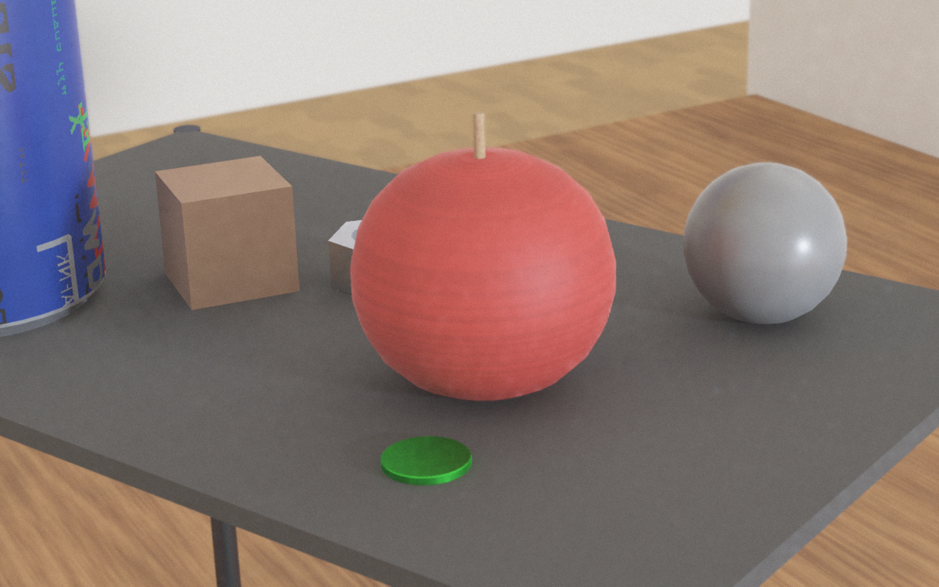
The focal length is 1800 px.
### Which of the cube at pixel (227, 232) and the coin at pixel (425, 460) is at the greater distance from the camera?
cube

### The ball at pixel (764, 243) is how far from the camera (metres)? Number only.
0.424

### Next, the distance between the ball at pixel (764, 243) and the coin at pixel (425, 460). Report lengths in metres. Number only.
0.102

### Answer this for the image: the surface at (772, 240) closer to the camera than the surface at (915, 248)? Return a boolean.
True

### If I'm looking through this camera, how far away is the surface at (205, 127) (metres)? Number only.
4.638

